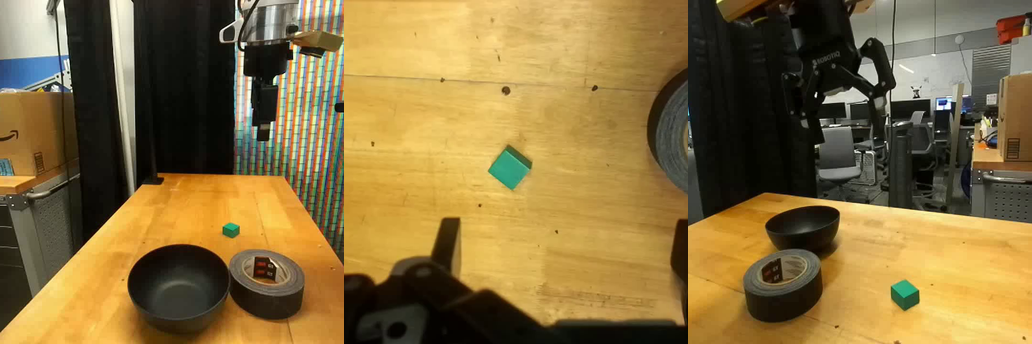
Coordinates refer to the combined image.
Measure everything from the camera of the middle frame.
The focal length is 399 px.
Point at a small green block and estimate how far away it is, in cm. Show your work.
Pixel: (510, 167)
Edges: (499, 181), (522, 153)
Apparent span = sqrt((522 - 499)^2 + (181 - 153)^2) = 36 px
Real span: about 3.8 cm
Depth = focal length * real span / apparent span = 399 * 3.8 / 36 = 42.1 cm
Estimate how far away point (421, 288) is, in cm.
10.8
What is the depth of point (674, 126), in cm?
35.5
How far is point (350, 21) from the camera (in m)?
0.42
